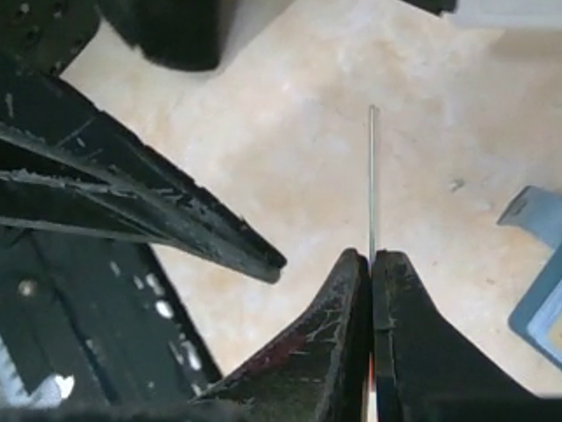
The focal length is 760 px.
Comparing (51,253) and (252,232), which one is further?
(51,253)

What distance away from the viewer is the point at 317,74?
40.5 centimetres

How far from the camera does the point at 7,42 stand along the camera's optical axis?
186 mm

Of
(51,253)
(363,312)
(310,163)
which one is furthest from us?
(51,253)

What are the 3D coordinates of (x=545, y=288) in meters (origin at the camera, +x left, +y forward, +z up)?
(-0.118, 0.329, -0.035)

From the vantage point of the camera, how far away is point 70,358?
472mm

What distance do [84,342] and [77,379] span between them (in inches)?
0.83

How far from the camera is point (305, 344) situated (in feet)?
0.320

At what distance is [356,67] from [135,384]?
0.711 ft

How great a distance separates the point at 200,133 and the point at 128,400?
0.155m

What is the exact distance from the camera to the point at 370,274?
0.131 m

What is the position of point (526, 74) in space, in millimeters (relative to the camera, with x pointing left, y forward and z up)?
(-117, 346, 65)

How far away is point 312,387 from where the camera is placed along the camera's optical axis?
0.083m

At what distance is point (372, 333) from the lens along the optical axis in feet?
0.374

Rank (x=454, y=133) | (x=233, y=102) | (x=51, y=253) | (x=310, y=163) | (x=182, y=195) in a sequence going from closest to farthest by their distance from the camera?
1. (x=182, y=195)
2. (x=454, y=133)
3. (x=310, y=163)
4. (x=233, y=102)
5. (x=51, y=253)

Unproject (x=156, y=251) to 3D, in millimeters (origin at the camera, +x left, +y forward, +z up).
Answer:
(69, 455, -22)

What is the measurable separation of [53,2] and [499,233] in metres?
0.232

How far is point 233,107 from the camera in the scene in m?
0.433

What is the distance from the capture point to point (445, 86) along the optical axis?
1.203 ft

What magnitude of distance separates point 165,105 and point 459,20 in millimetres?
196

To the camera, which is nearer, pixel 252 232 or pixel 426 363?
pixel 426 363

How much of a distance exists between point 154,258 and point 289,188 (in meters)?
0.096

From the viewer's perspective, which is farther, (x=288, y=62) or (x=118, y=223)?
(x=288, y=62)
